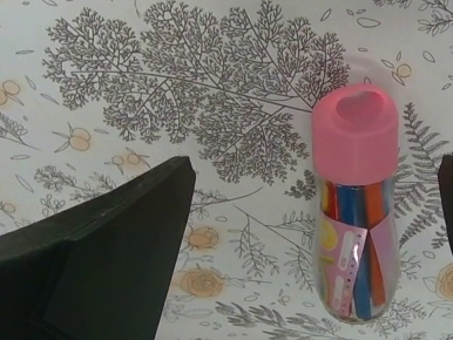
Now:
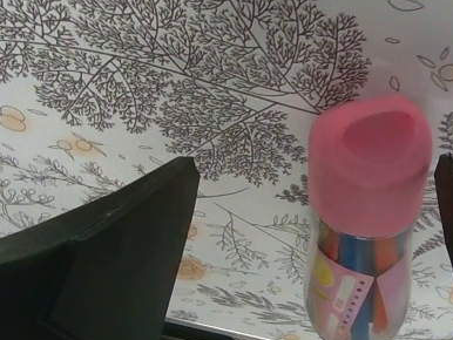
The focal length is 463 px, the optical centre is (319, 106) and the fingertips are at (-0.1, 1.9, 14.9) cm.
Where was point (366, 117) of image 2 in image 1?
[351, 98]
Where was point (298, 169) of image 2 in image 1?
[302, 165]
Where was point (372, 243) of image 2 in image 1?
[363, 193]
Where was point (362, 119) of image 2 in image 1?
[347, 99]
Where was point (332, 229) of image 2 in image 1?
[332, 183]
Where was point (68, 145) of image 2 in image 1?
[121, 160]
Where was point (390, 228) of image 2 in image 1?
[376, 178]
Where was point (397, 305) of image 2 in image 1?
[389, 267]
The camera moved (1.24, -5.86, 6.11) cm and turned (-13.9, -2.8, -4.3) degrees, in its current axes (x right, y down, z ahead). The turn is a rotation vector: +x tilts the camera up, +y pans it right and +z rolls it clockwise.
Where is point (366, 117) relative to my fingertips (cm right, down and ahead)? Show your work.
Same point in image 1: (351, 98)
Lens distortion: small
Corrected for the turn = (351, 98) rotated by (13.9, 2.8, 4.3) degrees = (380, -14)
Shift in y = -14 - 117 = -131 px
Pixels from centre = -14 - 106 = -120 px
Depth = (focal length * move down - pixels from centre * move ahead) / shift = (463 * (-5.86) - (-120) * 6.11) / (-131) = (-2713.18 - (-733.2)) / (-131) = -1979.98 / (-131) = 15.1 cm
Right of the camera = (x - centre x) * depth / focal length = (366 - 319) * 15.1 / 463 = 1.5 cm
Down from the camera = (y - centre y) * depth / focal length = (117 - 106) * 15.1 / 463 = 0.4 cm
From the fingertips = (right, down, depth) - fingertips = (1.5, 0.4, 15.1) - (-0.1, 1.9, 14.9) = (1.6, -1.5, 0.2) cm
Between the fingers? maybe
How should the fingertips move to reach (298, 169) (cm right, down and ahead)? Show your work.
Same point in image 1: (302, 165)
Lens distortion: small
Corrected for the turn = (302, 165) rotated by (13.9, 2.8, 4.3) degrees = (325, 52)
Shift in y = 52 - 169 = -117 px
Pixels from centre = 52 - 106 = -54 px
Depth = (focal length * move down - pixels from centre * move ahead) / shift = (463 * (-5.86) - (-54) * 6.11) / (-117) = (-2713.18 - (-329.94)) / (-117) = -2383.24 / (-117) = 20.4 cm
Right of the camera = (x - centre x) * depth / focal length = (298 - 319) * 20.4 / 463 = -0.9 cm
Down from the camera = (y - centre y) * depth / focal length = (169 - 106) * 20.4 / 463 = 2.8 cm
From the fingertips = (right, down, depth) - fingertips = (-0.9, 2.8, 20.4) - (-0.1, 1.9, 14.9) = (-0.8, 0.9, 5.5) cm
Between the fingers? no
